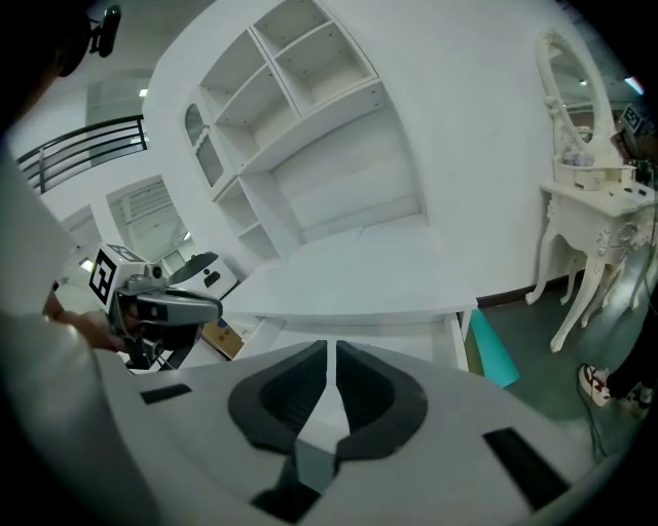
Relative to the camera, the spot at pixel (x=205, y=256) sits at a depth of 45.5 in.
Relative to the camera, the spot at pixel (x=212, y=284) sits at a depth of 44.5 in.
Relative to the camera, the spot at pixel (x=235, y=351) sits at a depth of 36.8 in.
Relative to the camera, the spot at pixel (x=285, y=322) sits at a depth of 22.5 in.
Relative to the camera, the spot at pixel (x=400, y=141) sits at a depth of 21.0 in.
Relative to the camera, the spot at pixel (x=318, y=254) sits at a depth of 27.7 in.
